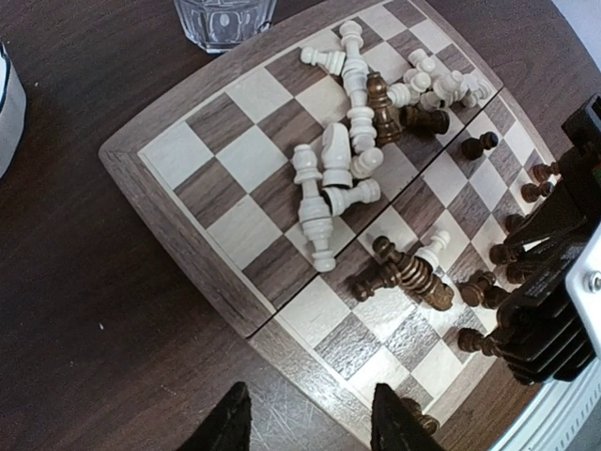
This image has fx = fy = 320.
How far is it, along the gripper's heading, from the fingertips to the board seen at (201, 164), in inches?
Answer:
4.2 in
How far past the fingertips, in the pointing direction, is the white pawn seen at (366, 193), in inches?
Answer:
4.1 in
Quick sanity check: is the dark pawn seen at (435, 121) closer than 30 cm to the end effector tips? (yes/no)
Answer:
yes
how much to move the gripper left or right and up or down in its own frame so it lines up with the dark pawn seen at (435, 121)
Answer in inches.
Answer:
right by 3.1 in / up by 3.0 in
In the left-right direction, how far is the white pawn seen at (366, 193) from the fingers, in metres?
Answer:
right by 0.030 m
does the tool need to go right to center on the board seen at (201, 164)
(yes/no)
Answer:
no
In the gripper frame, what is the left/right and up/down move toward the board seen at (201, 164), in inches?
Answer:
left by 2.5 in / up by 2.1 in
